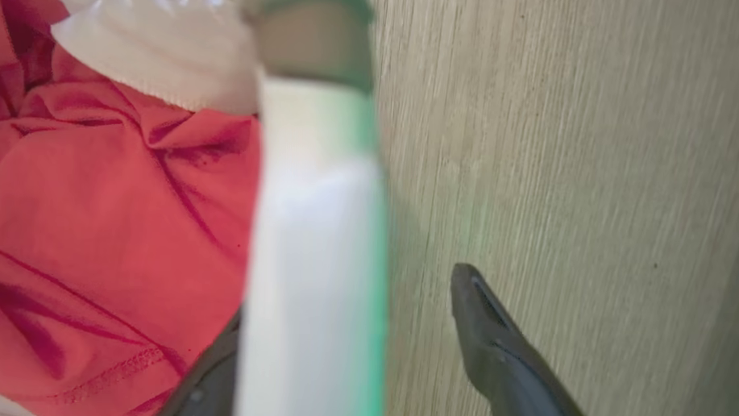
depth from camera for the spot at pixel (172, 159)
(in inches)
Around 6.5 inches
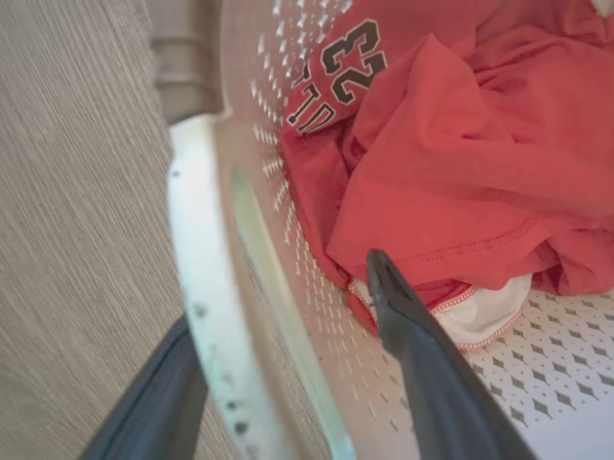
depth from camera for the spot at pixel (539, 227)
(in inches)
Around 5.6 inches
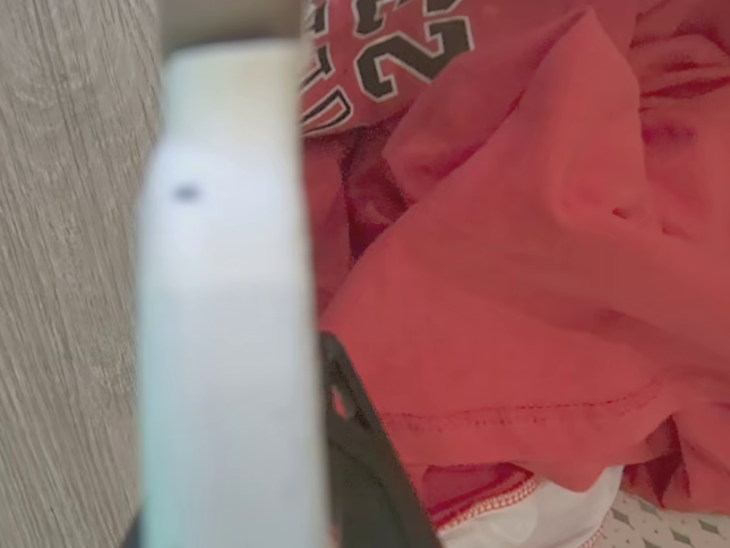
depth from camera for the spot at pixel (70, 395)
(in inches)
Around 8.6 inches
